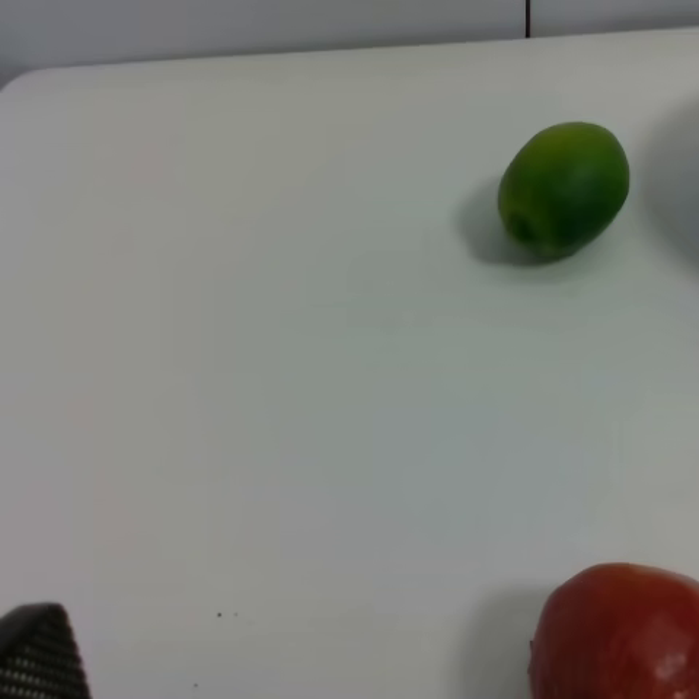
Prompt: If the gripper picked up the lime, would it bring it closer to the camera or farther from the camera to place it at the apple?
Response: Closer

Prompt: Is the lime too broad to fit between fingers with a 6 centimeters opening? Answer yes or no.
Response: Yes

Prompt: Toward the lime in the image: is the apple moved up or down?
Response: Up

